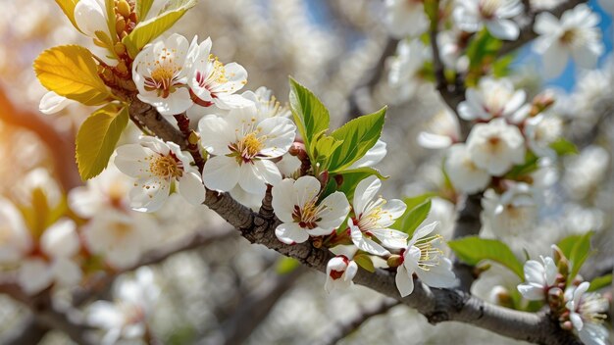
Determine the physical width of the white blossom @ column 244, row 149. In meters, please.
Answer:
0.031 meters.
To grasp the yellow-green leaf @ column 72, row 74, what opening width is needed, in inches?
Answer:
0.6 inches.
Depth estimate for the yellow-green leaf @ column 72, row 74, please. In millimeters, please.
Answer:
267 millimeters.
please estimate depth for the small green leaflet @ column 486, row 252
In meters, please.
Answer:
0.355 meters.
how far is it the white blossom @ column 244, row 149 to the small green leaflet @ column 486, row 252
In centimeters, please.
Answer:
12.2 centimeters.
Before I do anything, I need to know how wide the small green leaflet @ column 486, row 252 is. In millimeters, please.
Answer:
11 millimeters.
